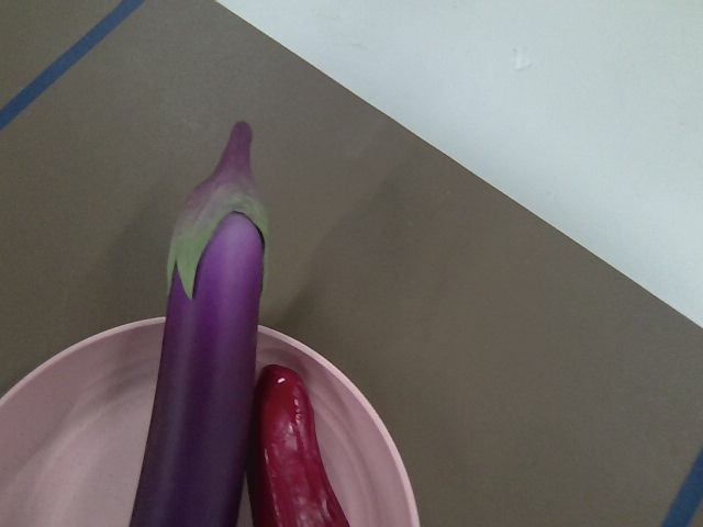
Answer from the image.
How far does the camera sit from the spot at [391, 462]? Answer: It's about 21.3cm away.
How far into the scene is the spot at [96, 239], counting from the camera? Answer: Close to 26.7cm.
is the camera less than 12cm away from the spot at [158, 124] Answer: No.
